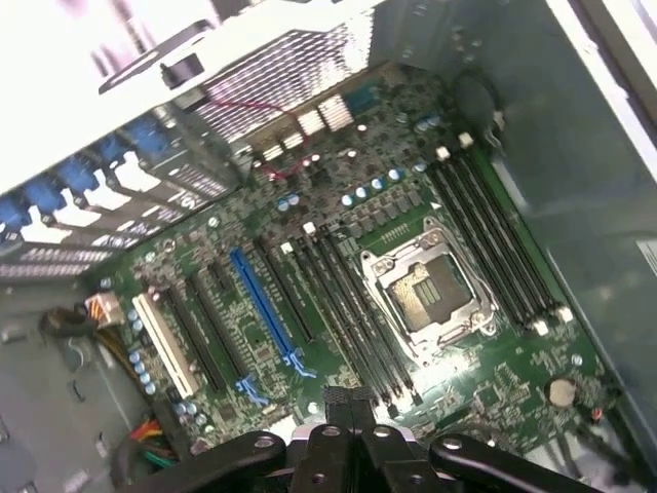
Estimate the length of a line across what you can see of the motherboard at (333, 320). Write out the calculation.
True size ≈ 31.2 cm
Edges: (166, 409), (521, 221)
Size in the image = √((521 - 166)² + (409 - 221)²) = 402 px
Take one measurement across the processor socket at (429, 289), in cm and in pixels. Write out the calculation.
True size ≈ 8.3 cm
Edges: (400, 245), (460, 338)
Size in the image = √((460 - 400)² + (338 - 245)²) = 111 px
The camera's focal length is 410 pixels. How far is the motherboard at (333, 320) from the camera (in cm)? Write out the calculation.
Distance = focal length · true size / size in the image = 410 · 31.2 / 402 = 31.8 cm
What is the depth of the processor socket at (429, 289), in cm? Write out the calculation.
Distance = focal length · true size / size in the image = 410 · 8.3 / 111 = 30.7 cm
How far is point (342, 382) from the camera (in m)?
0.312
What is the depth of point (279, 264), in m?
0.318
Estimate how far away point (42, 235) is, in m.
0.222
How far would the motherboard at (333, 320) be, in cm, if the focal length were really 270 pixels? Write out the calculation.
Distance = focal length · true size / size in the image = 270 · 31.2 / 402 = 21.0 cm
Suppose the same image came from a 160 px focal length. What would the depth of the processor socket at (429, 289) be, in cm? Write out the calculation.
Distance = focal length · true size / size in the image = 160 · 8.3 / 111 = 12.0 cm
